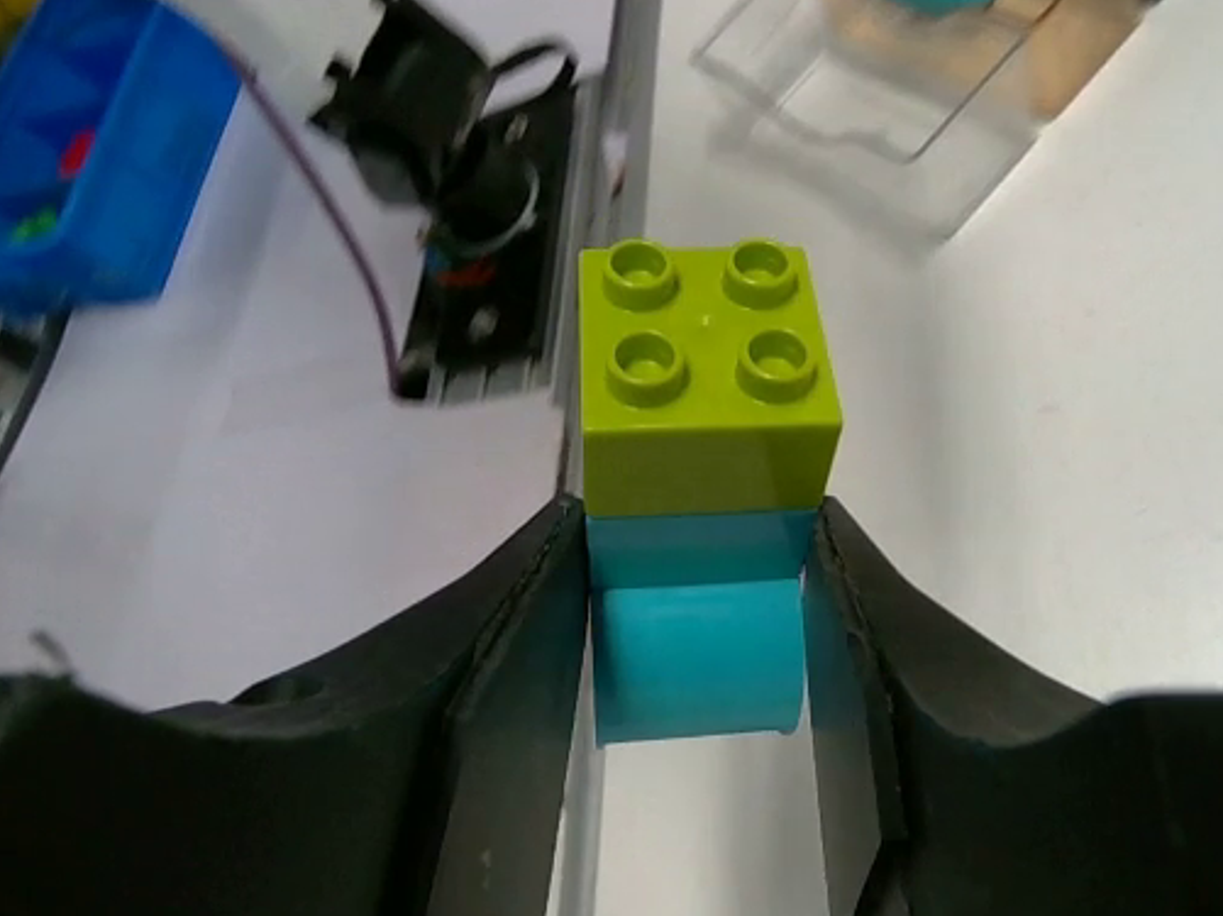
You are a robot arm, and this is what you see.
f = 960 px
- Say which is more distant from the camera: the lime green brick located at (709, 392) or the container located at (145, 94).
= container
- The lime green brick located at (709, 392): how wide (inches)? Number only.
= 1.2
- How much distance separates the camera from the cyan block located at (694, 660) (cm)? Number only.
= 14.1
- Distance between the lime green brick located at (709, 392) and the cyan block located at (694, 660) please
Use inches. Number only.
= 1.8
